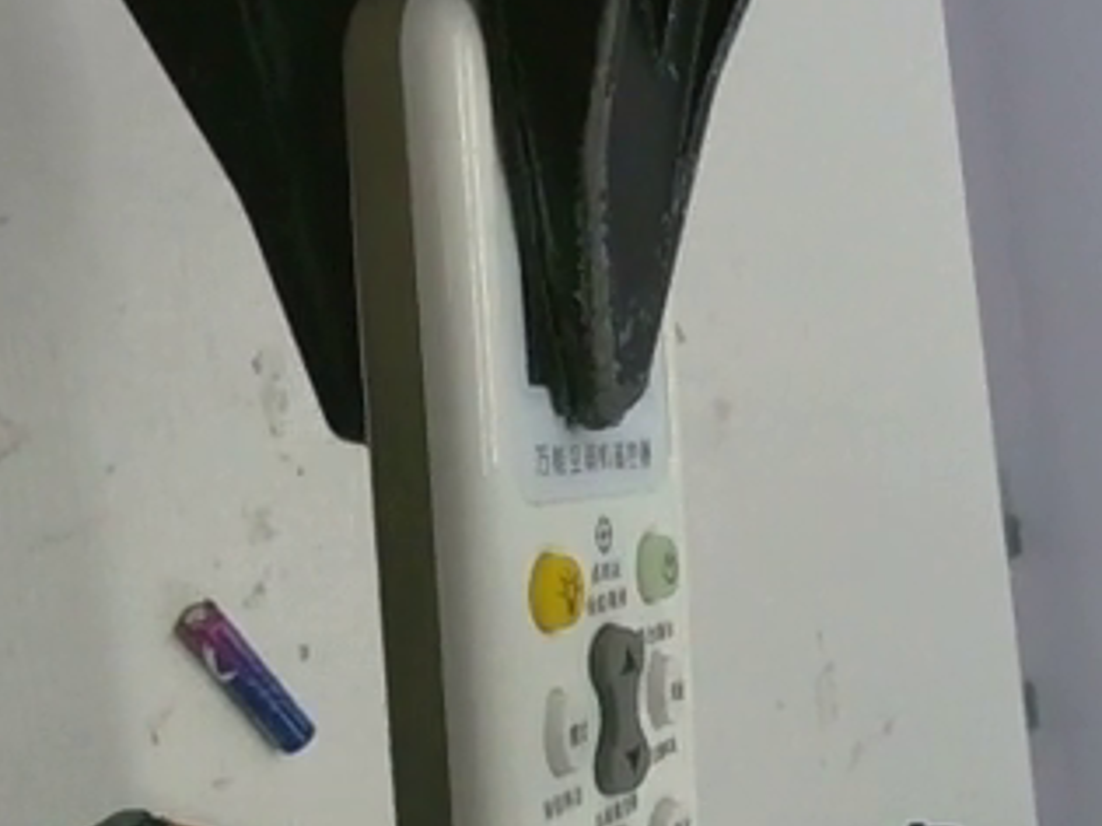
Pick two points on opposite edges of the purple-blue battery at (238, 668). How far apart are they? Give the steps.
True span ≈ 4.2 cm
Edges: (188, 611), (303, 742)
Apparent span = √((303 − 188)² + (742 − 611)²) = 174 px
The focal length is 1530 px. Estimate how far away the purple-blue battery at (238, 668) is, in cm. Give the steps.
Depth = focal length × true span ÷ apparent span = 1530 × 4.2 ÷ 174 = 36.9 cm
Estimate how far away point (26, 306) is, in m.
0.321
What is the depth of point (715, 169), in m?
0.551
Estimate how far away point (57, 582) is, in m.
0.323
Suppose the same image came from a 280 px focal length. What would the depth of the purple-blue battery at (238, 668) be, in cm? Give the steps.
Depth = focal length × true span ÷ apparent span = 280 × 4.2 ÷ 174 = 6.8 cm
